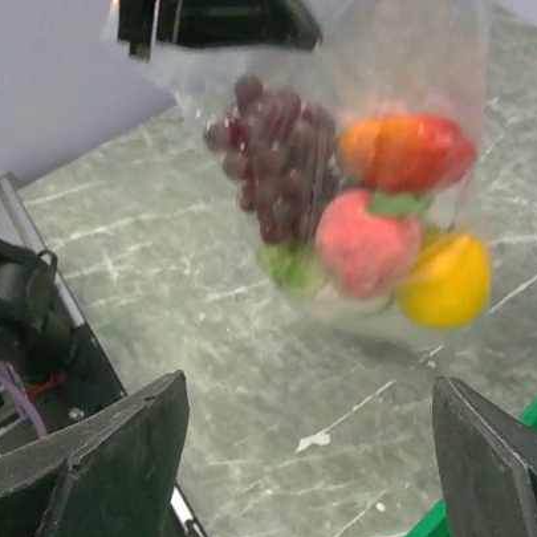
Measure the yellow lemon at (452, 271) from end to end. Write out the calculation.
True size ~ 7.4 cm
Edges: (428, 327), (469, 235)
Apparent size = sqrt((469 - 428)**2 + (327 - 235)**2) = 101 px
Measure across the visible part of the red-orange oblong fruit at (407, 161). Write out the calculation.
True size ~ 4.9 cm
Edges: (407, 114), (407, 192)
Apparent size = 192 - 114 = 78 px
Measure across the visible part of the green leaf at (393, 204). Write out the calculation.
True size ~ 4.1 cm
Edges: (369, 204), (430, 206)
Apparent size = sqrt((430 - 369)**2 + (206 - 204)**2) = 61 px
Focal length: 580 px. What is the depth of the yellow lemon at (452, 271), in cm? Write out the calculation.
Depth = focal length * true size / apparent size = 580 * 7.4 / 101 = 42.5 cm
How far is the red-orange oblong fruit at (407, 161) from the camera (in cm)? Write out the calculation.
Depth = focal length * true size / apparent size = 580 * 4.9 / 78 = 36.4 cm
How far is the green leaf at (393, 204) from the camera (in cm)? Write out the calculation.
Depth = focal length * true size / apparent size = 580 * 4.1 / 61 = 39.0 cm
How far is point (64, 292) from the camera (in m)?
0.641
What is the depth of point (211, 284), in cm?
62.7
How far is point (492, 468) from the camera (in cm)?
9.4
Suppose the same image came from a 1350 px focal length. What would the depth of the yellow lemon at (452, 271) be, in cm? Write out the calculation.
Depth = focal length * true size / apparent size = 1350 * 7.4 / 101 = 98.9 cm
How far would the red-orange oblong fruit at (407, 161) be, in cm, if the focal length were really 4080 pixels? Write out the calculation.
Depth = focal length * true size / apparent size = 4080 * 4.9 / 78 = 256.3 cm
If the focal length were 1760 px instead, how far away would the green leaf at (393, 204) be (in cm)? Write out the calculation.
Depth = focal length * true size / apparent size = 1760 * 4.1 / 61 = 118.3 cm
